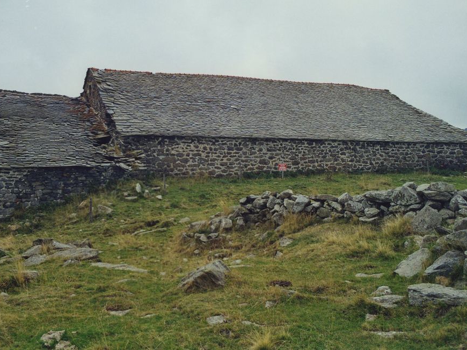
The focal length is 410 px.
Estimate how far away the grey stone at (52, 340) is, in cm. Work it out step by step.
Endpoints: (41, 342), (64, 331)
Real size ~ 33.2 cm
Apparent size = sqrt((64 - 41)**2 + (342 - 331)**2) = 25 px
Depth = focal length * real size / apparent size = 410 * 33.2 / 25 = 544.5 cm
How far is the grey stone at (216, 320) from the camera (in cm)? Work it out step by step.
Endpoints: (206, 321), (226, 318)
Real size ~ 27.6 cm
Apparent size = sqrt((226 - 206)**2 + (321 - 318)**2) = 20 px
Depth = focal length * real size / apparent size = 410 * 27.6 / 20 = 565.8 cm
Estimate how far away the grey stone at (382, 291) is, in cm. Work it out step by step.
Endpoints: (371, 294), (392, 291)
Real size ~ 30.2 cm
Apparent size = sqrt((392 - 371)**2 + (294 - 291)**2) = 21 px
Depth = focal length * real size / apparent size = 410 * 30.2 / 21 = 589.6 cm
